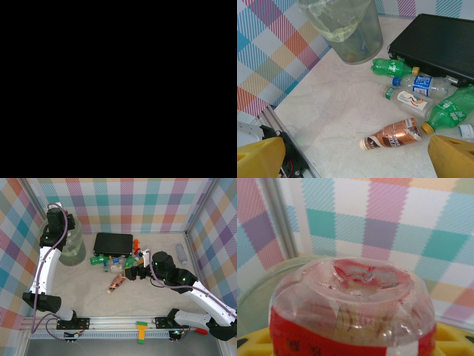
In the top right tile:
* **TCP to the coppery bottle @ (392, 135) along tool axis:** 20.6 cm
* **side shift to align with the coppery bottle @ (392, 135):** right: 9.4 cm
